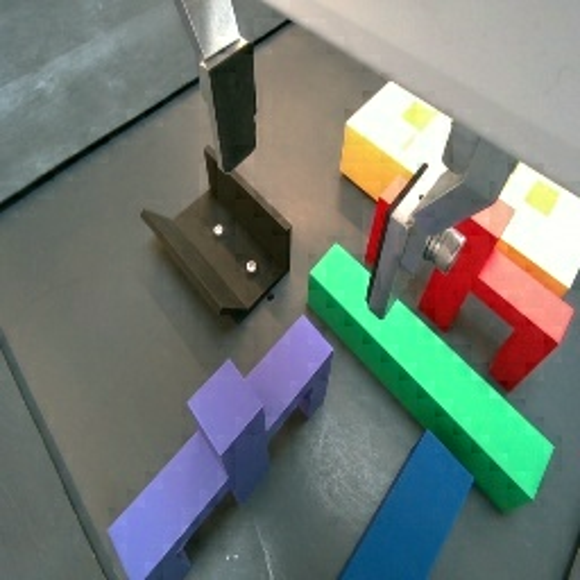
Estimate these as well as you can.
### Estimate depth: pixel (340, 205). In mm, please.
Approximately 392 mm.

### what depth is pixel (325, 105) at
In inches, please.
Estimated at 19 in.

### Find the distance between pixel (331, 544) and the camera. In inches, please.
About 10 in from the camera.

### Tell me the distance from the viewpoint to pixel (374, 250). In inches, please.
I'd say 13 in.

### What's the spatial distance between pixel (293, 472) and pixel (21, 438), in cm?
I get 21 cm.

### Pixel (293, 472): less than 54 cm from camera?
Yes.

